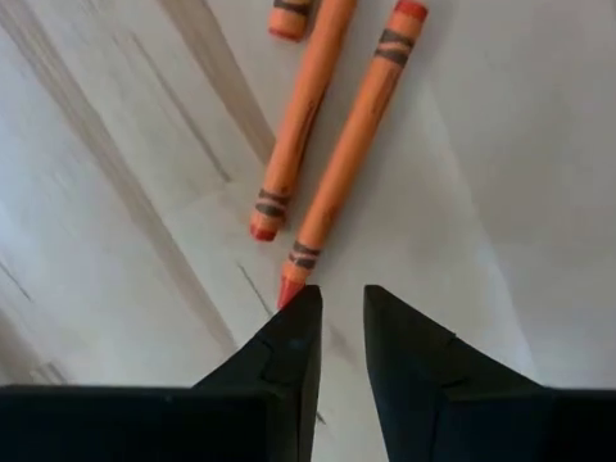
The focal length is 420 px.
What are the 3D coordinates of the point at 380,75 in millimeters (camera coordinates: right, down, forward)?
(18, -38, 102)

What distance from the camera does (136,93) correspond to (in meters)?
0.11

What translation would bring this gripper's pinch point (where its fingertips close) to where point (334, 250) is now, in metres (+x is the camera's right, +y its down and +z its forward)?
(-0.002, -0.014, 0.014)

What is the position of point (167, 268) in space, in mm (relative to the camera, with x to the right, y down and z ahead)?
(-44, 12, 128)

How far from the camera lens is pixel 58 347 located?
14.1 cm

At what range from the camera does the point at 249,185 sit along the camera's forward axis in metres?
0.12

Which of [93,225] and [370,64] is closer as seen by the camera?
[370,64]

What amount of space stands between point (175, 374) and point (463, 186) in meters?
0.11

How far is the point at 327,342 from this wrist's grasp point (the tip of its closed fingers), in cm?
3.0

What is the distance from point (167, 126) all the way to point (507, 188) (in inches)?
3.74

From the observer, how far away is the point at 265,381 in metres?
0.06

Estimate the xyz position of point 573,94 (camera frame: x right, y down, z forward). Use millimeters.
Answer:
(68, -35, 105)

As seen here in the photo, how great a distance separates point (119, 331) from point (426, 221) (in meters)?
0.10

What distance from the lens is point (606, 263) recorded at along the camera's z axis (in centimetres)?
12.0

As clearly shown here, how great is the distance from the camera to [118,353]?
5.52 inches

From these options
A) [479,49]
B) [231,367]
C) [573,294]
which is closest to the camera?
[231,367]

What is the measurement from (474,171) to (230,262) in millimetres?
75

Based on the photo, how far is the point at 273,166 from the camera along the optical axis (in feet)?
0.36

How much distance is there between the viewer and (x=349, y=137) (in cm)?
10.8

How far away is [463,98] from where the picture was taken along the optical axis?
10.7cm

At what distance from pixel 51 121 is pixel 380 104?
9.0cm

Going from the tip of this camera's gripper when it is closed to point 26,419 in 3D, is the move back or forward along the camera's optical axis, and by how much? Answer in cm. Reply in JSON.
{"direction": "back", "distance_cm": 7.6}

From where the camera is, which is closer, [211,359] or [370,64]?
[370,64]

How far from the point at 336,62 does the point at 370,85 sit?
11 mm

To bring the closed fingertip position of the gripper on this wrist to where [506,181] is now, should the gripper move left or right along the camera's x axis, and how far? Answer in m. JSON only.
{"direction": "right", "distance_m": 0.044}

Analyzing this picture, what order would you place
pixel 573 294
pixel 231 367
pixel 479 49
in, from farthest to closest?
1. pixel 573 294
2. pixel 479 49
3. pixel 231 367
